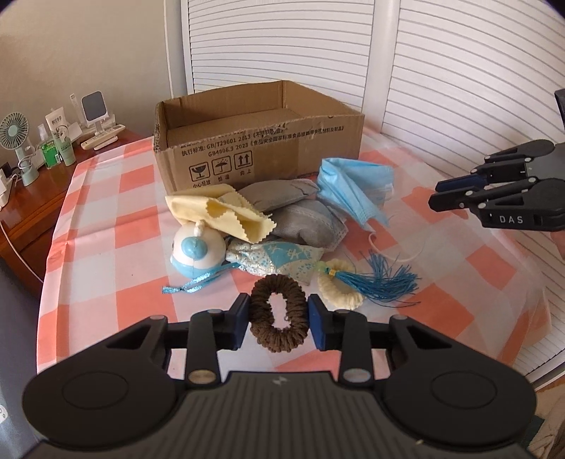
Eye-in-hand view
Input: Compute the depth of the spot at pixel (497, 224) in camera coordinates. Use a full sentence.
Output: The distance between the lens and the spot at pixel (497, 224) is 146 millimetres.
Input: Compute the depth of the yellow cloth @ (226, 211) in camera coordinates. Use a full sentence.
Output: The distance between the lens and the yellow cloth @ (226, 211) is 193 millimetres.
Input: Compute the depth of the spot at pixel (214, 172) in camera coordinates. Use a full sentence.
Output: The distance between the lens and the spot at pixel (214, 172) is 269 millimetres.
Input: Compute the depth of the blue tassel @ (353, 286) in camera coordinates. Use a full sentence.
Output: The distance between the lens and the blue tassel @ (353, 286) is 195 millimetres.
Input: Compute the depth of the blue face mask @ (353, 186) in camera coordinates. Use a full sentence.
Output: The distance between the lens and the blue face mask @ (353, 186) is 235 millimetres.
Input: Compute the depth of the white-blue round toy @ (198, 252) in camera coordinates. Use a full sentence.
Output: The distance between the lens and the white-blue round toy @ (198, 252) is 193 millimetres.
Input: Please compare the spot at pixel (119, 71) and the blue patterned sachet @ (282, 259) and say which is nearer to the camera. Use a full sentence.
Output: Of the blue patterned sachet @ (282, 259) and the spot at pixel (119, 71), the one nearer the lens is the blue patterned sachet @ (282, 259).
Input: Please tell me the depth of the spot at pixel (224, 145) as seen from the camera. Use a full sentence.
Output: The spot at pixel (224, 145) lies at roughly 253 millimetres from the camera.
